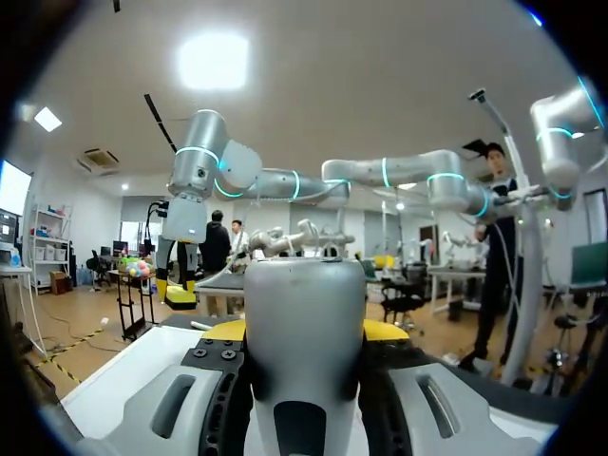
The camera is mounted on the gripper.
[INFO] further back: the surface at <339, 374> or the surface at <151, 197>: The surface at <151, 197>
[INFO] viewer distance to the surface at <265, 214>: 4.75 m
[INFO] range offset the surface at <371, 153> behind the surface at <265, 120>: 0.79 m
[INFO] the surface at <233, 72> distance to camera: 1.30 m
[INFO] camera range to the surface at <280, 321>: 0.07 m
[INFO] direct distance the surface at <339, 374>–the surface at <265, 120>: 2.68 m
